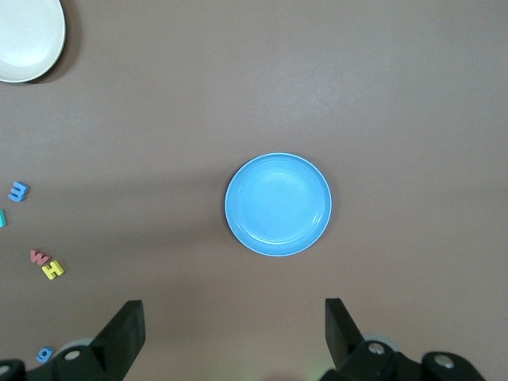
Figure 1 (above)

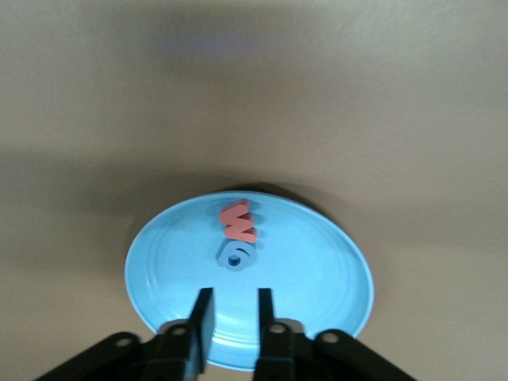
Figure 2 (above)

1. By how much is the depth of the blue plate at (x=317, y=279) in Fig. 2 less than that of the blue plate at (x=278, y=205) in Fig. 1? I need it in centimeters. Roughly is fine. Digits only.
33
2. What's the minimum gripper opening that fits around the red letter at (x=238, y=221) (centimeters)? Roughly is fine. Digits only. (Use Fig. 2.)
2
